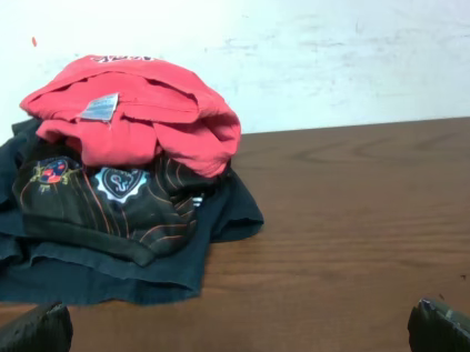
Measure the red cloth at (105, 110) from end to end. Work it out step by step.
Real size ≈ 23.2 cm
Opposite edges: (21, 103), (239, 122)
Size in pixels = sqrt((239 - 21)^2 + (122 - 103)^2) = 219 px
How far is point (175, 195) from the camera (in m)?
0.34
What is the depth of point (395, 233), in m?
0.39
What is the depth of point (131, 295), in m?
0.31
